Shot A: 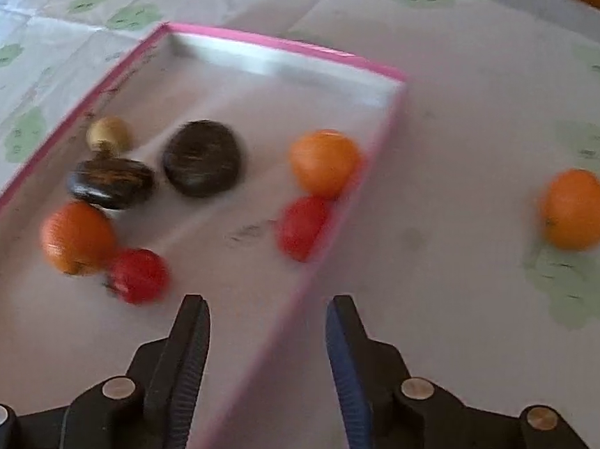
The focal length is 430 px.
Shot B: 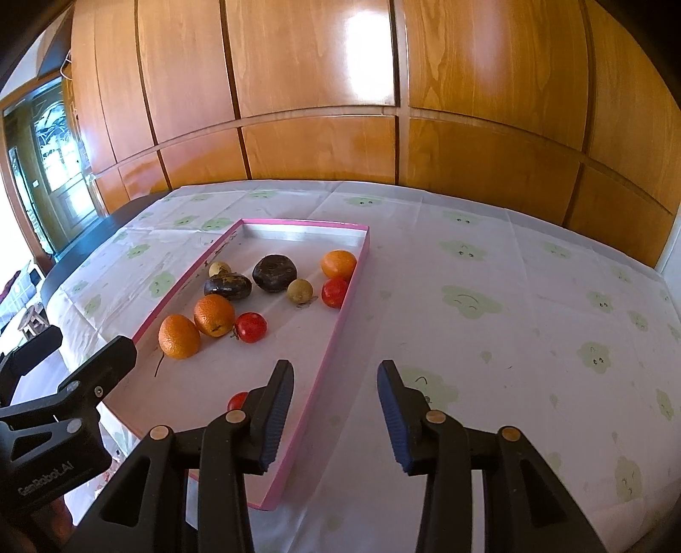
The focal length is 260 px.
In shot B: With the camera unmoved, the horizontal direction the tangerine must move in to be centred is right.
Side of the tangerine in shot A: left.
